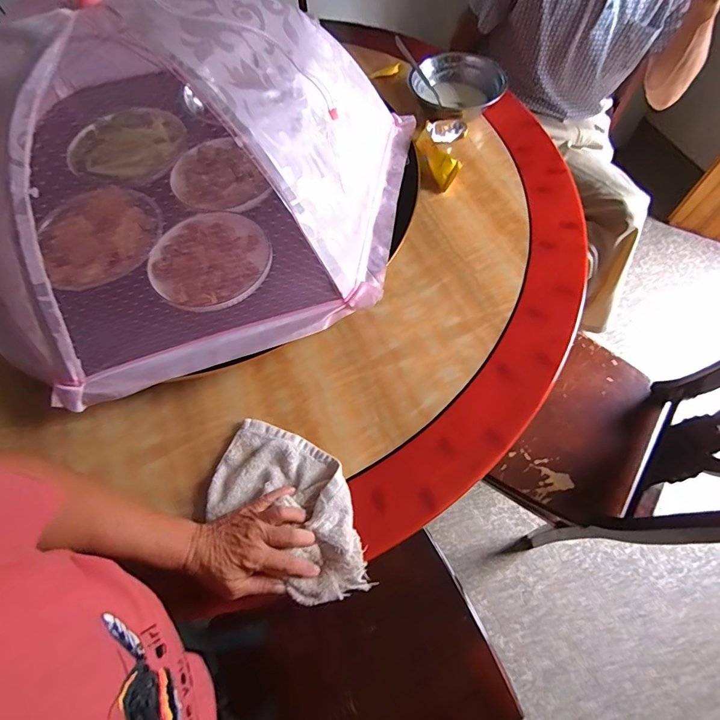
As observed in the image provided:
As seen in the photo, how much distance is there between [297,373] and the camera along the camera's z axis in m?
0.584

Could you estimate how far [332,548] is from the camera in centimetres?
45.7

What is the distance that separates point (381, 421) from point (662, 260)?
62.22 inches

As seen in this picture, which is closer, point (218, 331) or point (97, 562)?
point (97, 562)

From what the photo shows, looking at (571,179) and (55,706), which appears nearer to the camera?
(55,706)

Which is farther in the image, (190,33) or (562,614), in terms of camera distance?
(562,614)

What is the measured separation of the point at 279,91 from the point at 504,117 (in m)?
0.508

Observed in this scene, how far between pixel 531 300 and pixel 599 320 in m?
0.620

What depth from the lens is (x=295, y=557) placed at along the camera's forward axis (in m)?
0.443

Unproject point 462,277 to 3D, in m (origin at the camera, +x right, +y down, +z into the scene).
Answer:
(0.160, -0.130, 0.647)

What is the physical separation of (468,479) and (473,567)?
2.582 feet

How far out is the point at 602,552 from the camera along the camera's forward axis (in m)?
1.140

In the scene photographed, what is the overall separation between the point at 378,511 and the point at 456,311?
0.308 meters

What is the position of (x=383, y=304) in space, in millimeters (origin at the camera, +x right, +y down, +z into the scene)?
(36, -84, 630)

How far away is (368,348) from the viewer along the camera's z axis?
600 mm

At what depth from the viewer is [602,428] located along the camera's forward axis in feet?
2.861

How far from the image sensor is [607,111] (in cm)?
107.6

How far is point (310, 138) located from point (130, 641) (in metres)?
0.542

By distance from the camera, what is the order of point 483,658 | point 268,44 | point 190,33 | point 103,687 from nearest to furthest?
point 103,687
point 190,33
point 268,44
point 483,658

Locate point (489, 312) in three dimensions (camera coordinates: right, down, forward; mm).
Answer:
(193, -70, 613)

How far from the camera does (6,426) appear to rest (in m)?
0.579

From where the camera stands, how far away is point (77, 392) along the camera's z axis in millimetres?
534

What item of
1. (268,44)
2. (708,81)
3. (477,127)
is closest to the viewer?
(268,44)
